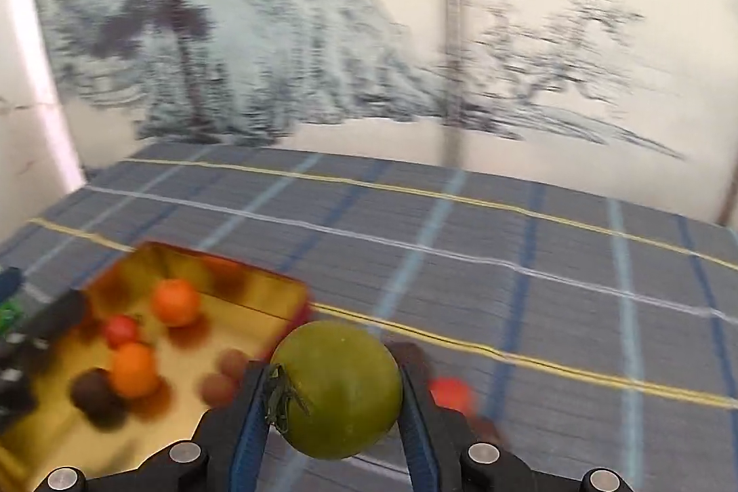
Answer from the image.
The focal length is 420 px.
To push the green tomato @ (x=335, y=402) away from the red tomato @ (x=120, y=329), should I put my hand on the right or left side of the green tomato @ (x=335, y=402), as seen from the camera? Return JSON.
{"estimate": "left"}
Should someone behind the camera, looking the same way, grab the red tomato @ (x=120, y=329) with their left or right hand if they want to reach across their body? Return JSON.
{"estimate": "right"}
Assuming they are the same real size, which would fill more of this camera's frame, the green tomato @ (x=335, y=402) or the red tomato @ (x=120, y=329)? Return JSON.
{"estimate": "the green tomato"}
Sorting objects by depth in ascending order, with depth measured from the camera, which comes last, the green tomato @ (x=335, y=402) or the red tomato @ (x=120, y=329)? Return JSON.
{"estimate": "the red tomato"}
